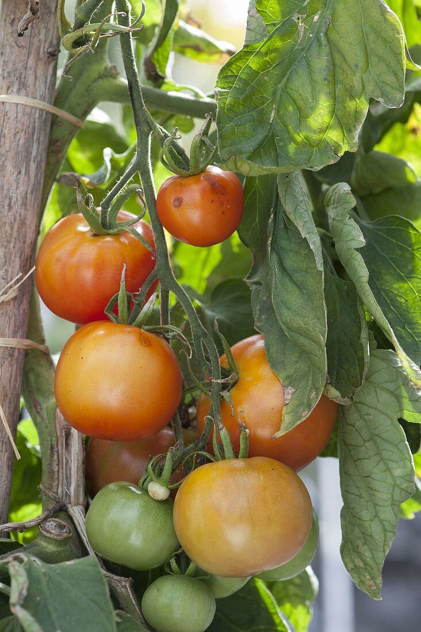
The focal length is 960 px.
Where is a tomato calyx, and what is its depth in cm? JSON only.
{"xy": [107, 214], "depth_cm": 54.9}
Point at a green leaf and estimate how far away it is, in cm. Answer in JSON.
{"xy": [290, 295], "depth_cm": 50.9}
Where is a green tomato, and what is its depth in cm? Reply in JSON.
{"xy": [131, 527], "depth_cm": 49.4}
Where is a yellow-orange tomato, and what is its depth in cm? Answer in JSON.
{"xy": [269, 411], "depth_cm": 51.4}
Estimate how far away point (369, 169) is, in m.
0.72
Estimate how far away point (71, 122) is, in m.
0.62
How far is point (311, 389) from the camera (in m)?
0.49
